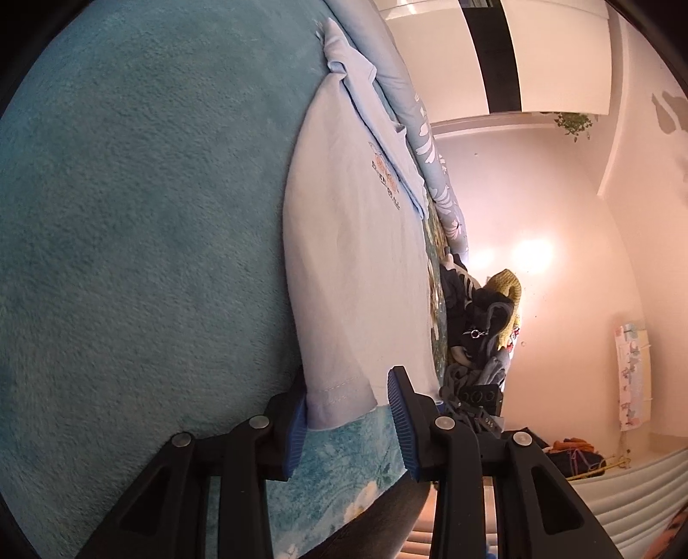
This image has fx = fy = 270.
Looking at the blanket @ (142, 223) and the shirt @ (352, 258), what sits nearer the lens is the blanket.
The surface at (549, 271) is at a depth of 187.0 centimeters.
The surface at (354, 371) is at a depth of 13.1 centimeters.
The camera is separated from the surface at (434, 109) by 147.7 centimeters.
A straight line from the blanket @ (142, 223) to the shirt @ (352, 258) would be 14.4 centimeters long.
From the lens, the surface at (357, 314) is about 18.1 centimeters away.
